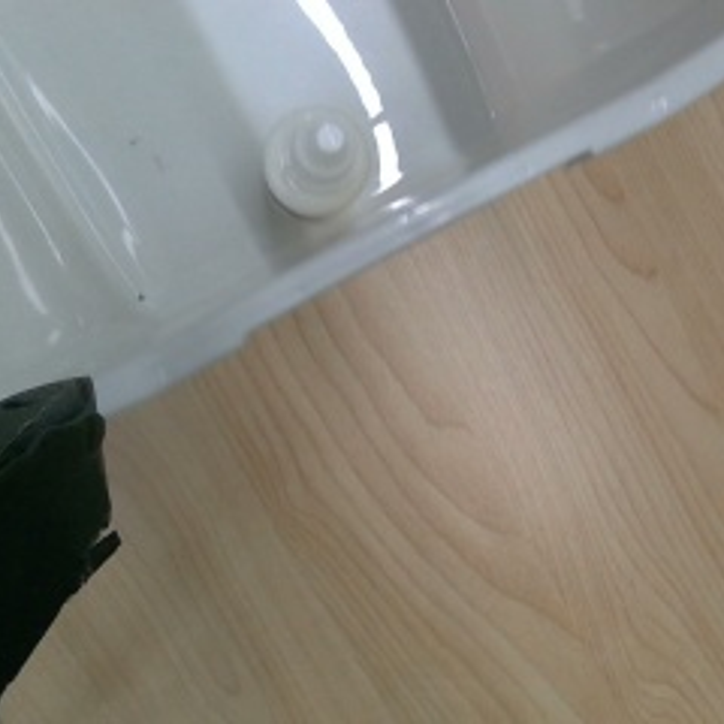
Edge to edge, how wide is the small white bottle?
About 37 millimetres
